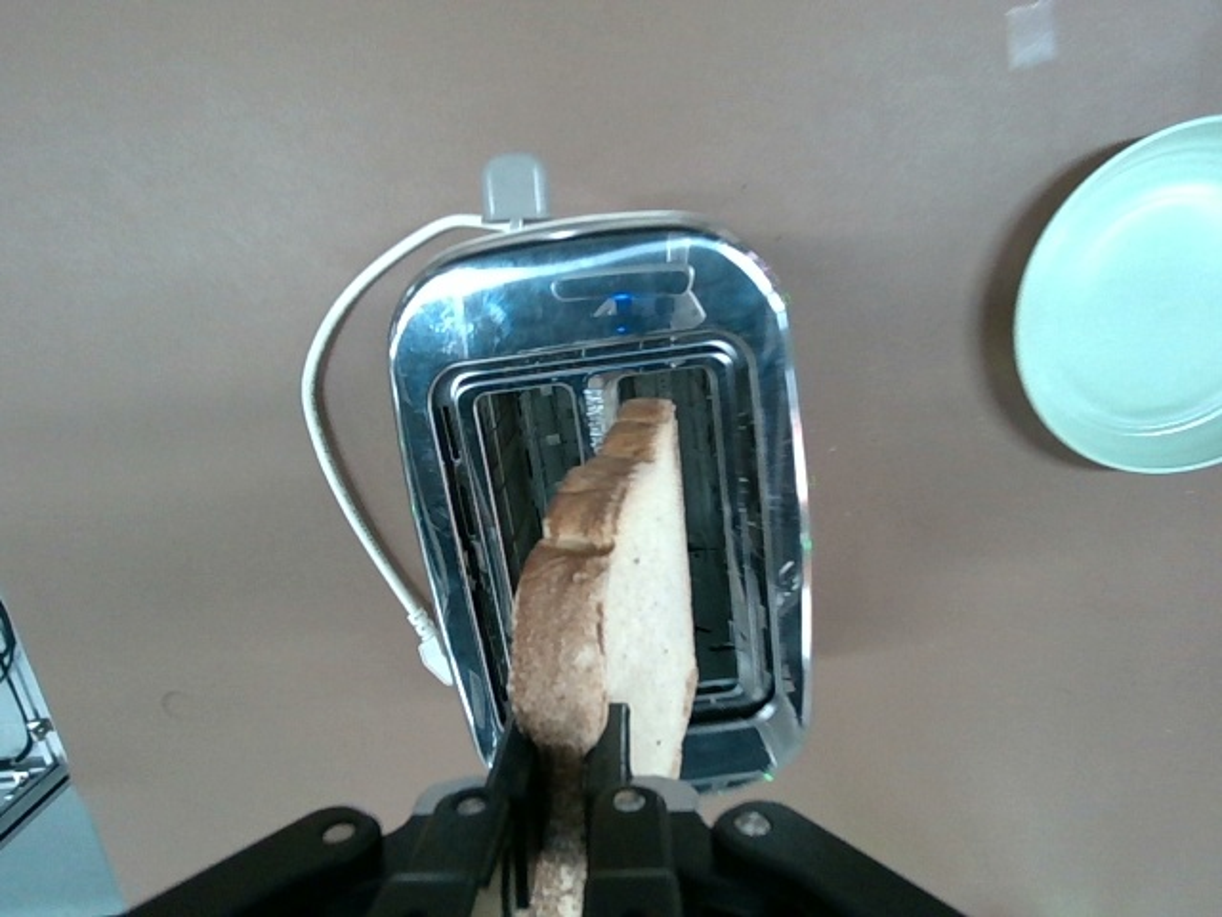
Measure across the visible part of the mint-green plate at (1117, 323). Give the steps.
Actual size ≈ 18.1 cm
Edges: (1118, 153), (1118, 467)
Size in the image = 467 - 153 = 314 px
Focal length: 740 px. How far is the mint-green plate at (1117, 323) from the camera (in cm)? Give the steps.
Depth = focal length × actual size / size in the image = 740 × 18.1 / 314 = 42.7 cm
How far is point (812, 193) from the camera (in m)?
0.422
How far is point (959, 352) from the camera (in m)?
0.448
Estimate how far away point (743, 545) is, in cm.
29.1
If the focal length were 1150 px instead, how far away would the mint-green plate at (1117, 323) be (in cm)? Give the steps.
Depth = focal length × actual size / size in the image = 1150 × 18.1 / 314 = 66.3 cm
